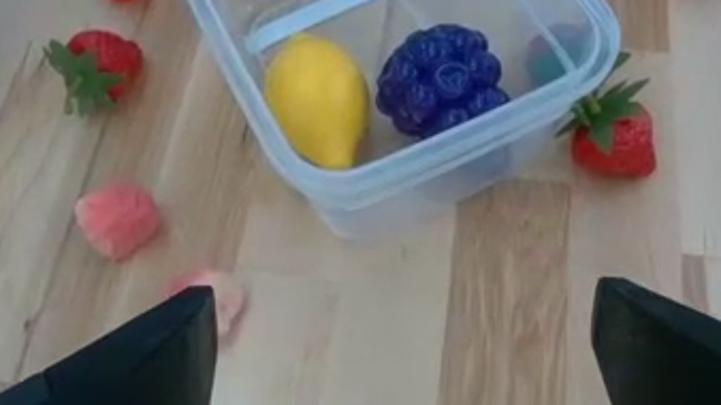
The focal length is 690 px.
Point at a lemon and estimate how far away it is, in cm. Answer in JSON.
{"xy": [314, 79], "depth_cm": 27.7}
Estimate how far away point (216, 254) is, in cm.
29.0
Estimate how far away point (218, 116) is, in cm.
32.0
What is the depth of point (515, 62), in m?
0.281
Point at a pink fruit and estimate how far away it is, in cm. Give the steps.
Position in the image: (114, 209)
Opposite edges: (87, 239), (151, 196)
Size in pixels = √((151 - 87)² + (239 - 196)²) = 77 px
True size ≈ 3.0 cm
Distance = focal length × true size / size in pixels = 690 × 3.0 / 77 = 26.9 cm
